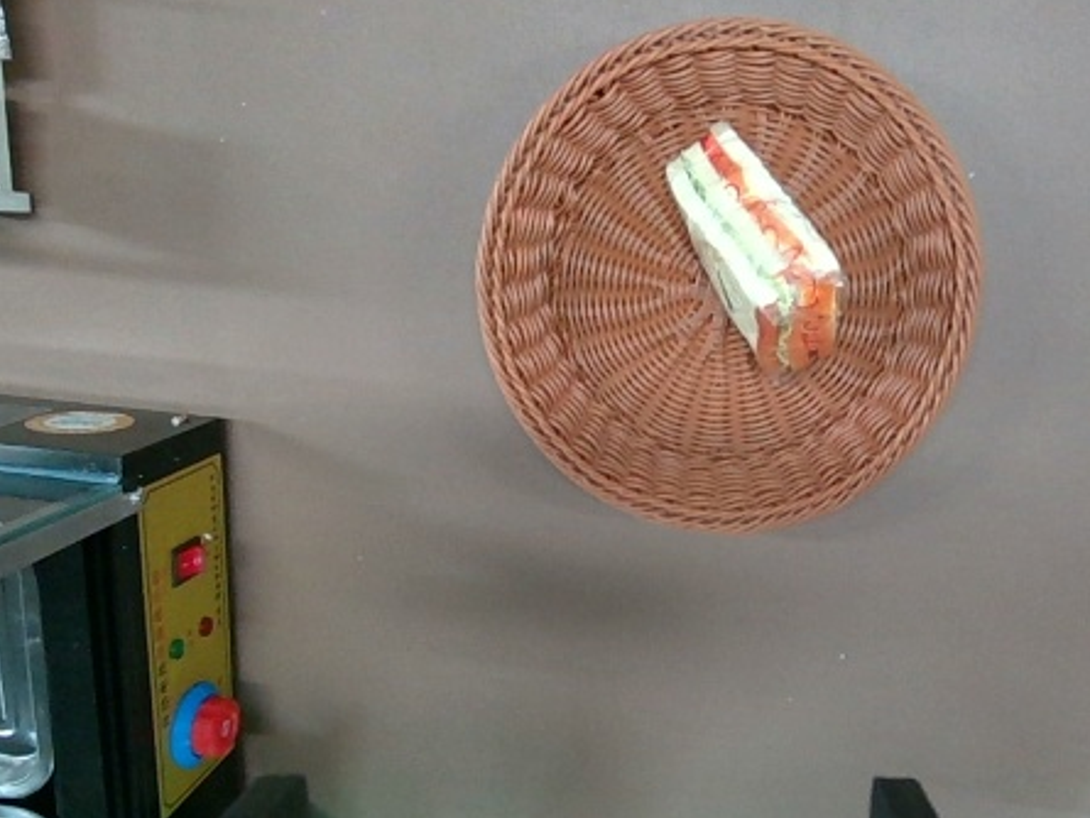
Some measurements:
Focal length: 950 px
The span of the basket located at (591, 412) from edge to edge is 29.3 centimeters.
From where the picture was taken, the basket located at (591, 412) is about 61.2 centimeters away.
